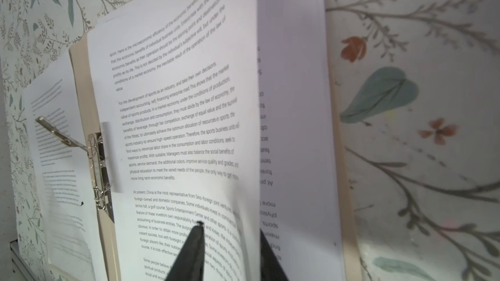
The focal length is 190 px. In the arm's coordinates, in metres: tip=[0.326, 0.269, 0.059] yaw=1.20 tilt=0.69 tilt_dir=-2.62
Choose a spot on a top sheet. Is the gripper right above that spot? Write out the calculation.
Top sheet: pixel (180, 127)
Where the gripper would land: (255, 207)
Offset right in the image ~ -0.062 m
Offset up in the image ~ 0.048 m
Image right, in the arm's axes = (cos(yaw), sin(yaw)) = (cos(1.20), sin(1.20)) = (0.362, 0.932)
Image up, in the arm's axes = (-sin(yaw), cos(yaw)) = (-0.932, 0.362)
Move = offset right * image right + offset up * image up = -0.062 * (0.362, 0.932) + 0.048 * (-0.932, 0.362) = (-0.067, -0.040) m
New position = tip + move = (0.326, 0.269) + (-0.067, -0.040) = (0.259, 0.229) m
Distance to move = sqrt((-0.067)**2 + (-0.040)**2) = 0.078 m
Lined up (within 0.02 m)? 0.078 >= 0.02, so no
